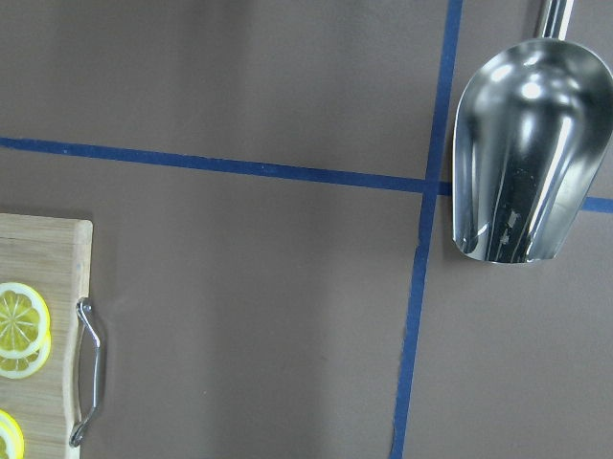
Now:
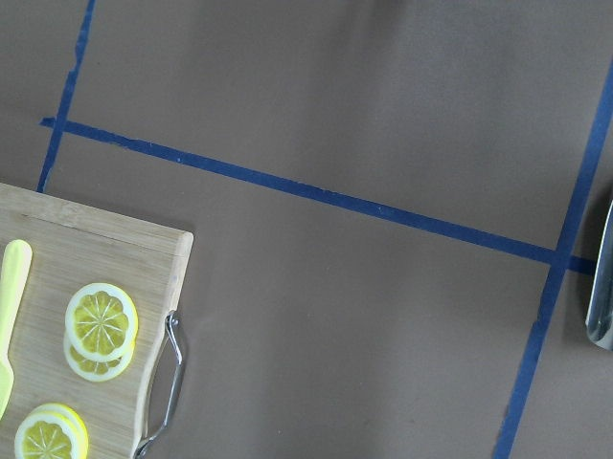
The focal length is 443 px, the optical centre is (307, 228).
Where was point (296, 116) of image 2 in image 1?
[171, 91]
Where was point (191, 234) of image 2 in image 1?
[88, 222]
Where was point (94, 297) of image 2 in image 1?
[2, 298]
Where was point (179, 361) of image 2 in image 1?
[98, 344]
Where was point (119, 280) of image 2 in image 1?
[24, 277]
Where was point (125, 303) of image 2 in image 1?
[33, 298]
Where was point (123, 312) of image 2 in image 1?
[32, 306]
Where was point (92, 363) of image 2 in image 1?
[12, 361]
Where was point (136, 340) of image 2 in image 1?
[51, 332]
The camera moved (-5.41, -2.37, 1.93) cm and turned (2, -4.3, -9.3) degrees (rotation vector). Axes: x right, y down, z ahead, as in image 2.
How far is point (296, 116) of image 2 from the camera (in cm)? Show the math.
In image 1: (171, 91)
Lens distortion: small
Corrected for the turn = (171, 91) rotated by (-2, 4.3, 9.3) degrees = (230, 93)
Parallax in x = 230 - 296 = -66 px
Pixels from centre = 230 - 307 = -77 px
Depth = (focal length · move right - pixels from centre · move ahead) / parallax = (443 · (-5.41) - (-77) · 1.93) / (-66) = (-2396.63 - (-148.61)) / (-66) = -2248.02 / (-66) = 34.1 cm
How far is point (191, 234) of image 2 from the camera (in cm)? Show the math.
In image 1: (88, 222)
Lens distortion: small
Corrected for the turn = (88, 222) rotated by (-2, 4.3, 9.3) degrees = (131, 206)
Parallax in x = 131 - 191 = -60 px
Pixels from centre = 131 - 307 = -176 px
Depth = (focal length · move right - pixels from centre · move ahead) / parallax = (443 · (-5.41) - (-176) · 1.93) / (-60) = (-2396.63 - (-339.68)) / (-60) = -2056.95 / (-60) = 34.3 cm
